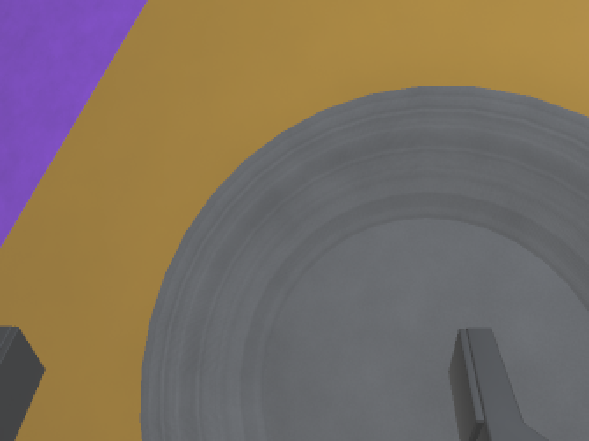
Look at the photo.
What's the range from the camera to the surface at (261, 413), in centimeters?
25.6 centimetres.
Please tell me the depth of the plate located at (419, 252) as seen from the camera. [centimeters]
23.8 centimetres.
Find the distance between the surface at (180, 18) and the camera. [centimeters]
30.8 centimetres.
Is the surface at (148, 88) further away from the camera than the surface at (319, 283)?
Yes.
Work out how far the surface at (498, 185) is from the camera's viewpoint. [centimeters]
22.2 centimetres.
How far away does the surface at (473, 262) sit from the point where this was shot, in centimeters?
22.8 centimetres.
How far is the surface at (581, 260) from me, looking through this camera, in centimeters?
21.0 centimetres.
